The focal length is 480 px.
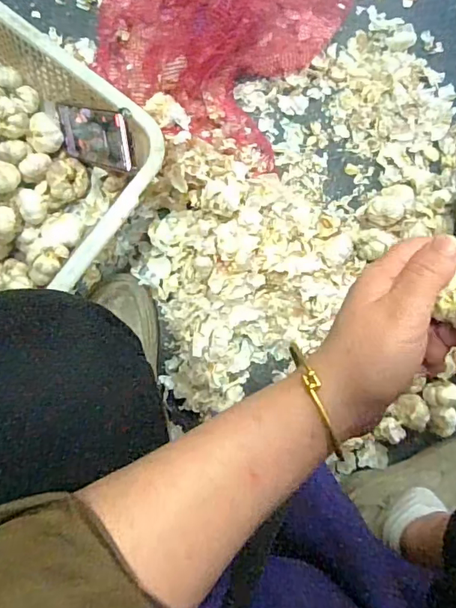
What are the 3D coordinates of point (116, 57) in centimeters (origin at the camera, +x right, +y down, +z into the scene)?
(-16.6, -36.4, 67.2)

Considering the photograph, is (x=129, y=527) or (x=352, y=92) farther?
(x=352, y=92)

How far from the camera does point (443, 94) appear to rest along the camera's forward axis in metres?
0.714

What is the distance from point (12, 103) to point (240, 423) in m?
0.573

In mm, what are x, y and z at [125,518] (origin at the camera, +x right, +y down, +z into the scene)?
(-48, 99, 243)

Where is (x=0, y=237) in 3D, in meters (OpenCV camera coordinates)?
(-0.298, -0.089, 0.630)

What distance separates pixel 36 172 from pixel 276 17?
1.377 feet

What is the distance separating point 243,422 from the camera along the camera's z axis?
262mm

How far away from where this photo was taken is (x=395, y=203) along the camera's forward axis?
688 millimetres

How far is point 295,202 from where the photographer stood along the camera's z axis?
0.708 metres

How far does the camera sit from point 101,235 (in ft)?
1.888

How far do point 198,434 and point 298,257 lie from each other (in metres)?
0.442

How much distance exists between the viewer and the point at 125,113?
0.551 meters

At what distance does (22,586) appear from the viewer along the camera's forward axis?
0.734 ft

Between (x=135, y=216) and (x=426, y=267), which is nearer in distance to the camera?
(x=426, y=267)

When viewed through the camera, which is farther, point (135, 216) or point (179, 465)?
point (135, 216)

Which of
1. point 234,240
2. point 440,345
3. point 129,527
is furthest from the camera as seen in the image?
point 234,240

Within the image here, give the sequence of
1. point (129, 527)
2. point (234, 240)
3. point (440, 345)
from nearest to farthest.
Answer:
1. point (129, 527)
2. point (440, 345)
3. point (234, 240)

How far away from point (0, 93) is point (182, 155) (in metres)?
0.260

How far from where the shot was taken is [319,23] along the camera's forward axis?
68.2 centimetres

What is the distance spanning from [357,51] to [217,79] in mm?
237

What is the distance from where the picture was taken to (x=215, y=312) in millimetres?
685

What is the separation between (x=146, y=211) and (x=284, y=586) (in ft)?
1.589
